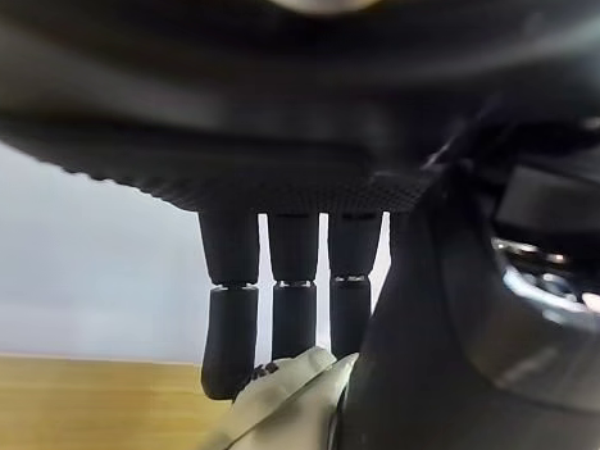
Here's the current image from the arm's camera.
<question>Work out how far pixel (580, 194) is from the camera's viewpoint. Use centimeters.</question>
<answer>It's 5.2 centimeters away.</answer>
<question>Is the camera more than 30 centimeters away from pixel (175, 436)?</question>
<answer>No.</answer>
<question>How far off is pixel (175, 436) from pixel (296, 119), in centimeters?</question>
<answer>Approximately 18.2 centimeters.</answer>
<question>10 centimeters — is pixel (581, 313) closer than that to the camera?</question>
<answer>Yes.</answer>
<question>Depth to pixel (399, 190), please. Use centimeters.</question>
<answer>Pixel (399, 190) sits about 6.9 centimeters away.</answer>
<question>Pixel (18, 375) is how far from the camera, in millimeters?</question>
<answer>175 millimeters or so.</answer>
